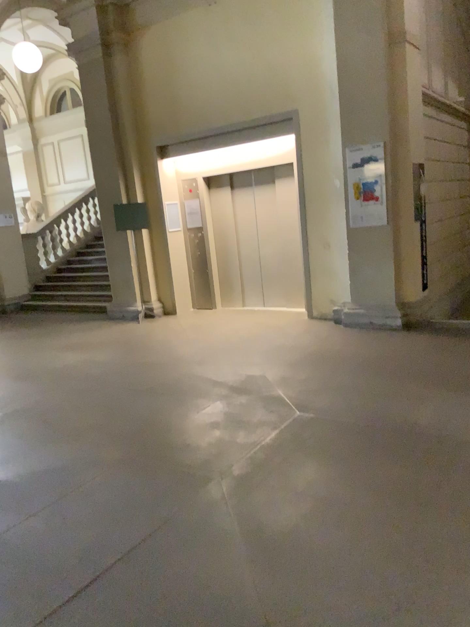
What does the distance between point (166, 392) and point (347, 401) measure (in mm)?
1584

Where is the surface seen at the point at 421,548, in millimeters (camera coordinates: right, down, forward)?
(801, 1035, 2232)

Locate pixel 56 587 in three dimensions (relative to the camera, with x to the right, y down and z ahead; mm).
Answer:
(-753, 1192, 2211)

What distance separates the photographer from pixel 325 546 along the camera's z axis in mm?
2311

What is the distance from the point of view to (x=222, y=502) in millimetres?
2746

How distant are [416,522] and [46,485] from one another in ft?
6.90

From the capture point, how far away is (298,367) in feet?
16.0

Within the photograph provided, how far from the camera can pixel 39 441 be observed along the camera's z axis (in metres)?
3.83

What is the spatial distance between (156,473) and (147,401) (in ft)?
4.25

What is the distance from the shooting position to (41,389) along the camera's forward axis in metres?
4.96

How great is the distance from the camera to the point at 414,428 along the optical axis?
3.39 metres

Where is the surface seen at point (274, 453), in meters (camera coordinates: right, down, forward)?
(0.25, 0.91, 3.24)

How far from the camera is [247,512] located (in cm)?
263

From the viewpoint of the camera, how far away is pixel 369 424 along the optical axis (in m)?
3.53

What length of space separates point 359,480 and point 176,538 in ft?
3.39

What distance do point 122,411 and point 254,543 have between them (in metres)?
2.11

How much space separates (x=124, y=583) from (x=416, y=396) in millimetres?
2544

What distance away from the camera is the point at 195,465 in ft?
10.5
